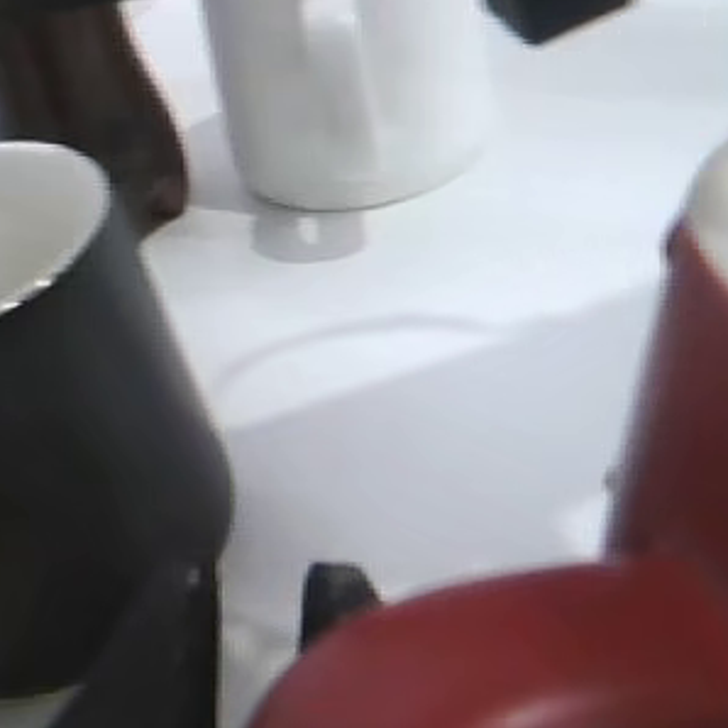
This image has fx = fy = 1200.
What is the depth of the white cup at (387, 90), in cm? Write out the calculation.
Actual span ≈ 7.7 cm
Endpoints: (226, 103), (491, 82)
Span in pixels = √((491 - 226)² + (103 - 82)²) = 266 px
Depth = focal length × actual span / span in pixels = 1200 × 7.7 / 266 = 34.7 cm
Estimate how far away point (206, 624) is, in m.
0.10
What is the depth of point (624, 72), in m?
0.38
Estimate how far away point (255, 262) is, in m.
0.34
